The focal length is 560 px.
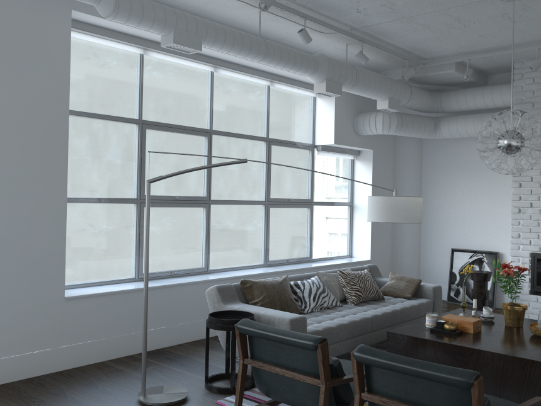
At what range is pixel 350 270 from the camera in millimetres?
5927

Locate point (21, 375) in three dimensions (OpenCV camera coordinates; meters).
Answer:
(-1.90, 1.32, 4.34)

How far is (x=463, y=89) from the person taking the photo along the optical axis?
24.6 ft

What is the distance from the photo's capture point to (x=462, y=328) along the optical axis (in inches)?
173

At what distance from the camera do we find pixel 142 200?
551cm

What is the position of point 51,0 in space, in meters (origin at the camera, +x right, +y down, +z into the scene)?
(-1.73, -1.61, 4.46)

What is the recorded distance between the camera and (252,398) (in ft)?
13.1

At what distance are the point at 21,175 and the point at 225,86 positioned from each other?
2079 cm

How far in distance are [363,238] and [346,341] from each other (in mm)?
3457

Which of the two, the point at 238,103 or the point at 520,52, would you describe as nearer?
the point at 520,52

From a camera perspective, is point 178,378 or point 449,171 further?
point 449,171

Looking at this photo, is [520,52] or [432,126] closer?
[520,52]

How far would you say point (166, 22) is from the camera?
4.42 m

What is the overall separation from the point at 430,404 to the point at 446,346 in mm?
1556

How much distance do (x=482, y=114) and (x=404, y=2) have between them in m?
2.92

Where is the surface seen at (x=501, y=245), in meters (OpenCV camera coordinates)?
(3.16, 0.58, 7.56)

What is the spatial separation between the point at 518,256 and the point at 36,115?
563 centimetres

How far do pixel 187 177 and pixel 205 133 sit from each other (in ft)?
56.3

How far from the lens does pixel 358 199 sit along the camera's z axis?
8.09 metres

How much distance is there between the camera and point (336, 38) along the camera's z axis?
20.1 feet

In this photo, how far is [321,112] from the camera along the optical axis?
7393 mm

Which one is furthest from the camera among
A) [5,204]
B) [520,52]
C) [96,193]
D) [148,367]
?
[96,193]

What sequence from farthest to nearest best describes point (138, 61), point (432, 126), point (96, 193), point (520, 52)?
point (96, 193) > point (138, 61) > point (432, 126) > point (520, 52)
